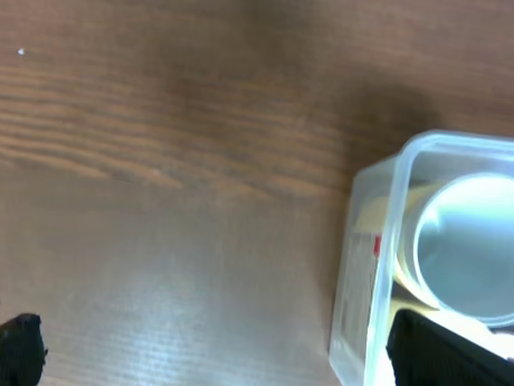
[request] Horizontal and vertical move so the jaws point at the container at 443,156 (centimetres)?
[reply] Right by 14 cm, up by 0 cm.
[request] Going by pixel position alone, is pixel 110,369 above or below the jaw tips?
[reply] Below.
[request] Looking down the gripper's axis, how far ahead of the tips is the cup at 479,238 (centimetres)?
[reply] Roughly 12 cm.
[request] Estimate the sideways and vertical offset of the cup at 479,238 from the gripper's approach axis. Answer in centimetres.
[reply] Right by 17 cm, down by 5 cm.
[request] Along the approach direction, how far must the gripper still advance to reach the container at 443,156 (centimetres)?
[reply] Roughly 13 cm.
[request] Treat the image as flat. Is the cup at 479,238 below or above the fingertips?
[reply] Above.
